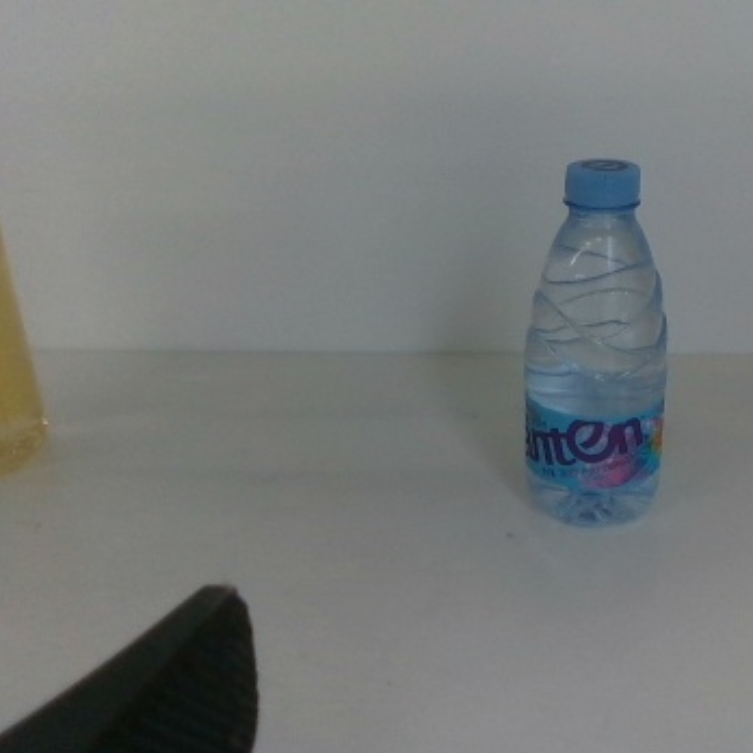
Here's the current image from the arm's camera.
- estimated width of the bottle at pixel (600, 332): 6.2 cm
